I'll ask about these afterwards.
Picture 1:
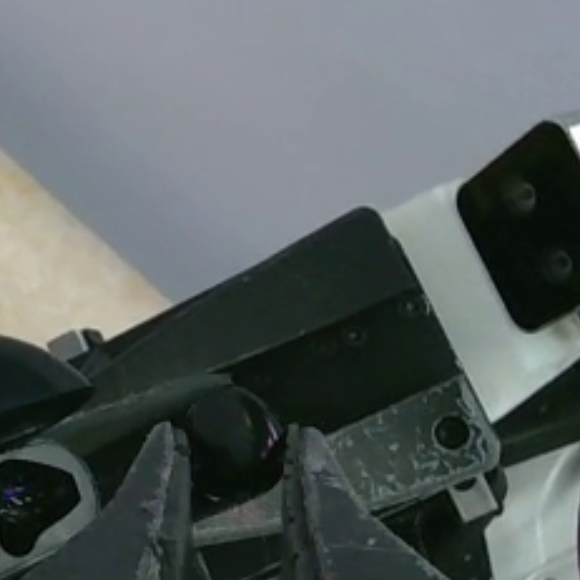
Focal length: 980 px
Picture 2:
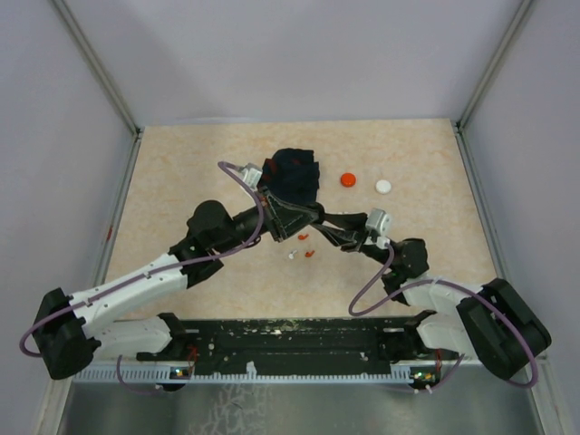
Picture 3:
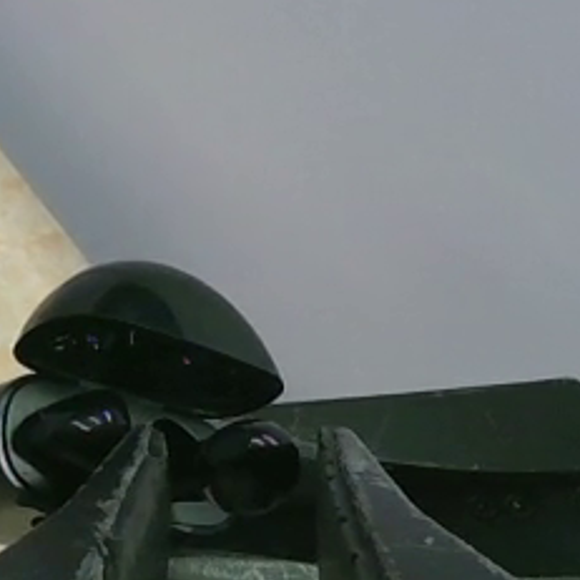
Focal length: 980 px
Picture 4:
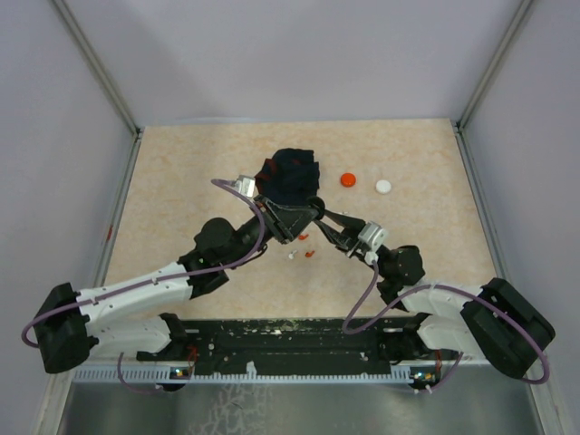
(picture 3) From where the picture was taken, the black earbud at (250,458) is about 16 cm away.
